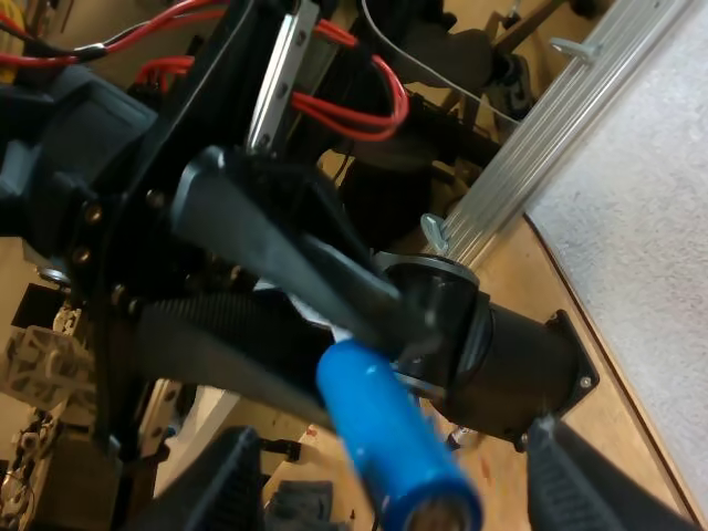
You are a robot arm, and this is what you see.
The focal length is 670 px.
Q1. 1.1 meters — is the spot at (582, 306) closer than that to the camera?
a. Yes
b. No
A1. a

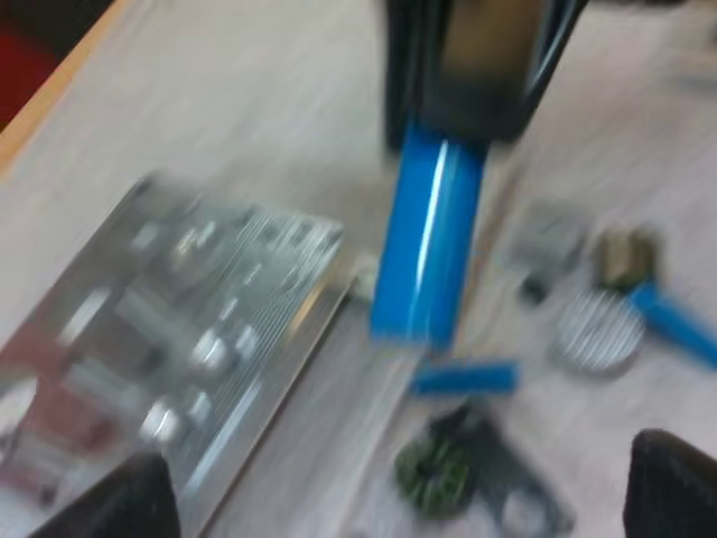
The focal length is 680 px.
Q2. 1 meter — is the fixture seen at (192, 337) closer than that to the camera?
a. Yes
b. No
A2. a

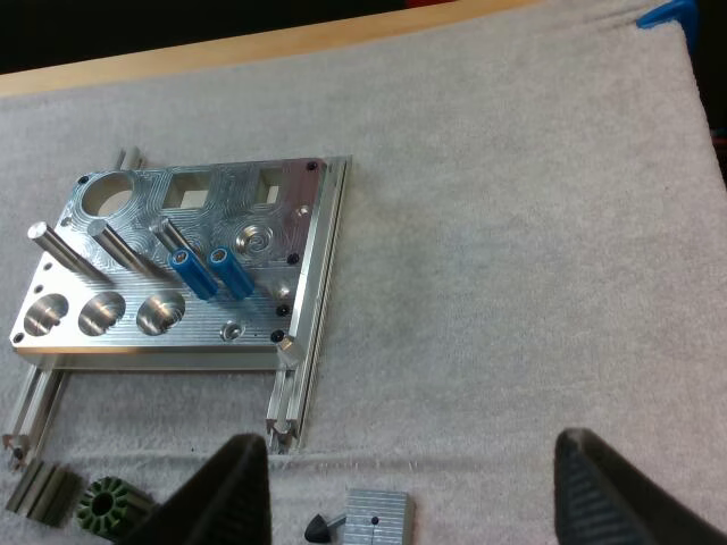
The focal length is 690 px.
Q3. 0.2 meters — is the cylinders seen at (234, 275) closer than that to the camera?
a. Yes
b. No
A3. b

